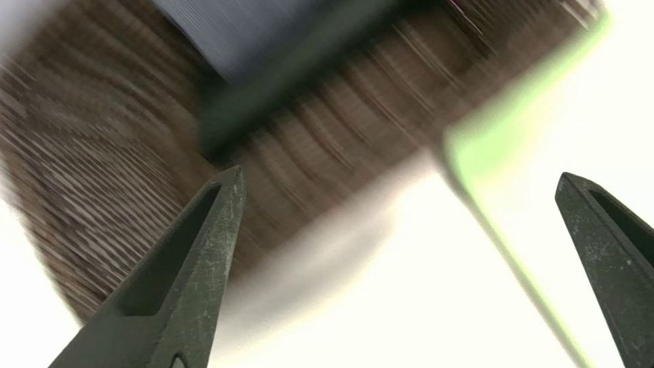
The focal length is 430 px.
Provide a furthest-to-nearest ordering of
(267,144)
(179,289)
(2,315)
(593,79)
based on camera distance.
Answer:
(2,315)
(267,144)
(593,79)
(179,289)

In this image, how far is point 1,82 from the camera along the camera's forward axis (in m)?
0.27

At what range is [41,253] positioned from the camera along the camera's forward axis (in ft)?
0.81

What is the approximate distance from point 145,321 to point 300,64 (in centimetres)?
23.8

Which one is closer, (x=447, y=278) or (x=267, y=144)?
(x=447, y=278)

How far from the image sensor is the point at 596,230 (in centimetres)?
9.6

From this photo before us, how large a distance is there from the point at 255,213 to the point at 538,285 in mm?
190

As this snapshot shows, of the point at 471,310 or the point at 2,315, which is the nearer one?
the point at 471,310

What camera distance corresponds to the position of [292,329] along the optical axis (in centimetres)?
29.1

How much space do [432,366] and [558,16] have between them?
20.2cm

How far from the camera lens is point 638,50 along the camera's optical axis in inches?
9.74

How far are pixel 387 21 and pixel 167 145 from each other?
0.19 metres

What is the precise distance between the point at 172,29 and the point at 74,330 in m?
0.24

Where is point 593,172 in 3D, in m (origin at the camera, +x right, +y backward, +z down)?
(0.159, -0.244, -0.007)

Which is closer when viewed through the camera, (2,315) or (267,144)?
(267,144)

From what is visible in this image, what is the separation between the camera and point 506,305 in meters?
0.25

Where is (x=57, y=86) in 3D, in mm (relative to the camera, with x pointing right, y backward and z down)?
(-172, -294, -62)

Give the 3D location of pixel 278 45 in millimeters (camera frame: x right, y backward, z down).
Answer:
(-31, -295, -92)

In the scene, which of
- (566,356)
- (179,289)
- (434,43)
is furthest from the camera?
(434,43)

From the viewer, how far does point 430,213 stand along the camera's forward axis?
0.27m

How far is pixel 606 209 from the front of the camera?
9.8 cm

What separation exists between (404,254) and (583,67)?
162mm

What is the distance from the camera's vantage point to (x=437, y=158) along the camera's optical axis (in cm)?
27.9
